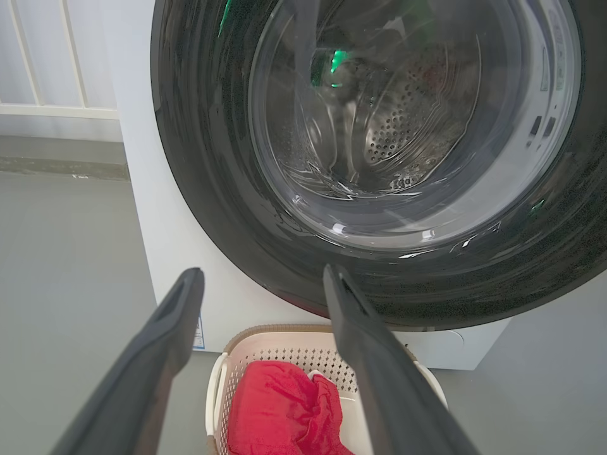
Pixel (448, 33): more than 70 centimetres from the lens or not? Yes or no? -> no
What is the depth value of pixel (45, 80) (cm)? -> 91.6 centimetres
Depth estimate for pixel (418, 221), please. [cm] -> 41.0 centimetres
